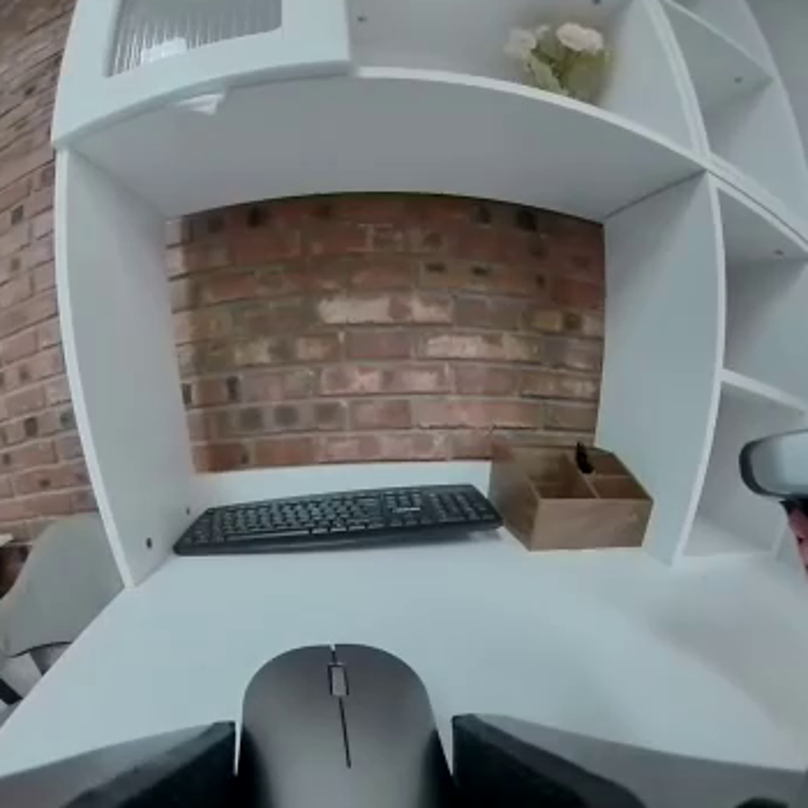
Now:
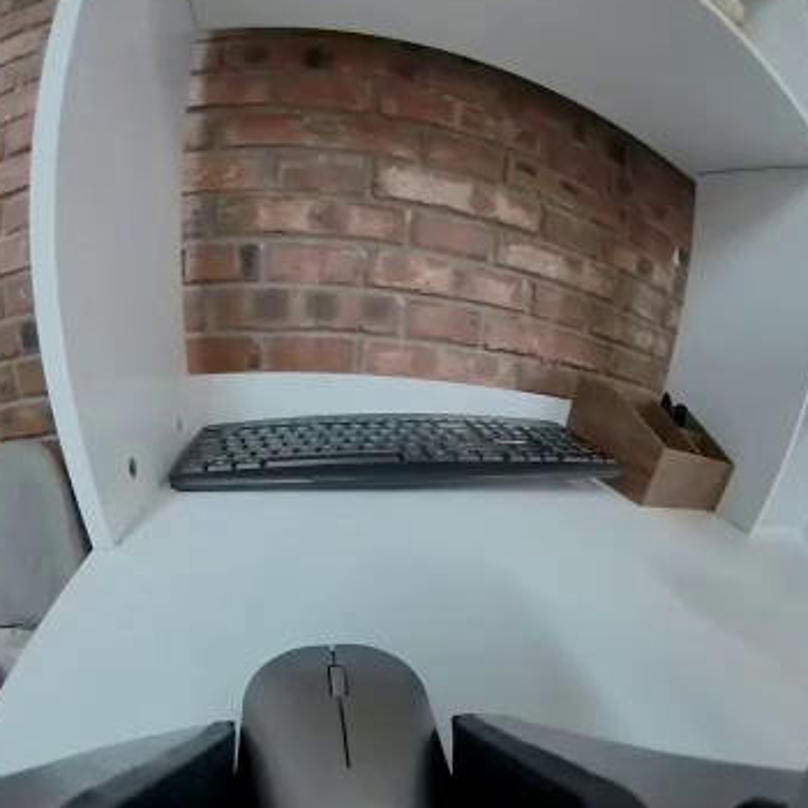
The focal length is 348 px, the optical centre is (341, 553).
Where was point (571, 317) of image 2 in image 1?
[497, 386]
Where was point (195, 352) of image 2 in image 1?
[202, 455]
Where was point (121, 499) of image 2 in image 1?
[140, 562]
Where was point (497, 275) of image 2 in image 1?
[420, 367]
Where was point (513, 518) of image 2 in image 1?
[380, 568]
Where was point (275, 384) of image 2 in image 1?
[259, 476]
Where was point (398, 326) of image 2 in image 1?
[344, 422]
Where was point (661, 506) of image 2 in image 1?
[557, 549]
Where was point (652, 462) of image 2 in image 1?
[531, 512]
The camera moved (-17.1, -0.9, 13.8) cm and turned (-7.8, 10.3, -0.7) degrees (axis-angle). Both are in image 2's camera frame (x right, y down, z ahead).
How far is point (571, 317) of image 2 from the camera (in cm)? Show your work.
In image 1: (497, 386)
Lens distortion: too large to triangulate
Depth by eye ≈ 42.0 cm
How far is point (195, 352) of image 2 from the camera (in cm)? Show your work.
In image 1: (202, 455)
Lens distortion: too large to triangulate
Depth by eye ≈ 39.9 cm
